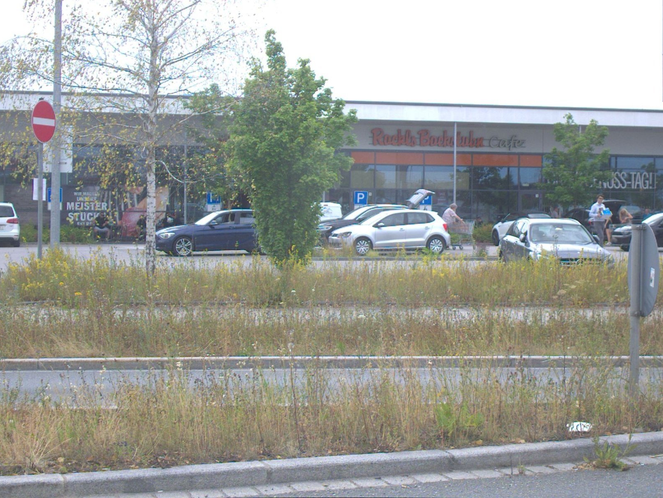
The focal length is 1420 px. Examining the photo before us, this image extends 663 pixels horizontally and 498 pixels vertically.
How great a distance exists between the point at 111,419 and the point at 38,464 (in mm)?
485

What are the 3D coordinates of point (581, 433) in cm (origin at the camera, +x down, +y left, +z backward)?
(106, -145, -824)

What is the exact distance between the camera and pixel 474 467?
7.70 metres

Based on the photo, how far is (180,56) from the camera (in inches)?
798

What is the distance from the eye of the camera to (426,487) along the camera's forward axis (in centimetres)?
751

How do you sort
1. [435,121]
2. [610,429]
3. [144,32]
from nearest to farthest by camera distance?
[610,429], [144,32], [435,121]

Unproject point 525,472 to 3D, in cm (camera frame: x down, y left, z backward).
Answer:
(122, -106, -781)

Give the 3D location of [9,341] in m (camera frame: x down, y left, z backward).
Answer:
(0.92, 3.21, -14.15)

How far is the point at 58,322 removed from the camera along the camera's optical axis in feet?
49.4

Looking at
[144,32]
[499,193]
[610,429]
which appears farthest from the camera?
[499,193]

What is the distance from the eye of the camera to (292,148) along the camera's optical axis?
26511 millimetres

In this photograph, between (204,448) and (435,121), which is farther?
(435,121)

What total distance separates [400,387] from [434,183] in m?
62.5

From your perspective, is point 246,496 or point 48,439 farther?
point 48,439

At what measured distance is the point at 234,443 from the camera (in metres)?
7.71

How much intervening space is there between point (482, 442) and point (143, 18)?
43.2ft

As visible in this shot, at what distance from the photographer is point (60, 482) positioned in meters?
6.97

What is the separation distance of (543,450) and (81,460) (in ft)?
8.52

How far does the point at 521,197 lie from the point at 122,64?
56.1m

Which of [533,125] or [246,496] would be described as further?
[533,125]

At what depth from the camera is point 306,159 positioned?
87.1 feet

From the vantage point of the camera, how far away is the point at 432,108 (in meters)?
65.9

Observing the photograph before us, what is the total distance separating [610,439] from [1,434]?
138 inches
